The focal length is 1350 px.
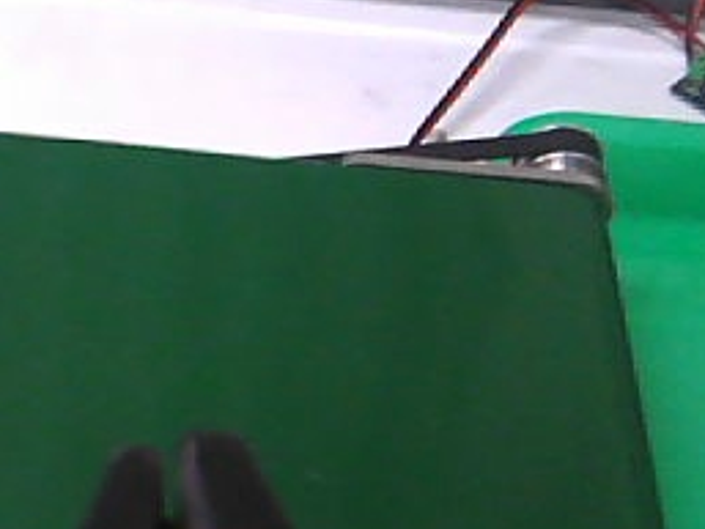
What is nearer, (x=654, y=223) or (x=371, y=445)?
(x=371, y=445)

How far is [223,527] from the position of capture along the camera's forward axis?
0.10 metres

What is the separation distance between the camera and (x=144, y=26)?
1.771ft

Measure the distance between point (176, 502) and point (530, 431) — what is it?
0.828 ft

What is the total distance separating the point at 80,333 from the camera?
1.138 ft

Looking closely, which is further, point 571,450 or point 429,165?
point 429,165

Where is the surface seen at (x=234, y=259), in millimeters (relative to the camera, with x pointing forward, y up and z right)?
(373, 1, -32)

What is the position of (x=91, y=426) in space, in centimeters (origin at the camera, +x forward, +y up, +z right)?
(32.9, -4.0, -6.4)

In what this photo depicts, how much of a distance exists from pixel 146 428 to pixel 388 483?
0.195ft

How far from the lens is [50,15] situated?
0.54 metres

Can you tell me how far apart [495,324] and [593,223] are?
0.171 ft

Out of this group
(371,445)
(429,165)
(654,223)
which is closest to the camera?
(371,445)

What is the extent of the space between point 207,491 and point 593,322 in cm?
28.4

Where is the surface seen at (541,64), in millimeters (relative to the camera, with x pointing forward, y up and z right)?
(560, 81, 76)

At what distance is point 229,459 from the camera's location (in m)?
0.11

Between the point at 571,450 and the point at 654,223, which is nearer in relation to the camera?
the point at 571,450

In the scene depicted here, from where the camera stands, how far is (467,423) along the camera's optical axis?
347 mm

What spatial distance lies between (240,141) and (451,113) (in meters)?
0.09

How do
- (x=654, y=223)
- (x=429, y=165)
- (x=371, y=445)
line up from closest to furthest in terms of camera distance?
1. (x=371, y=445)
2. (x=429, y=165)
3. (x=654, y=223)

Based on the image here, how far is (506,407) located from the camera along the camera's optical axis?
0.35 m

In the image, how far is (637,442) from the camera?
352 mm

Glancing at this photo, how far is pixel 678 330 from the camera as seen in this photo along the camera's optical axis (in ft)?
1.53

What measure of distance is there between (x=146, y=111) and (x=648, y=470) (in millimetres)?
243
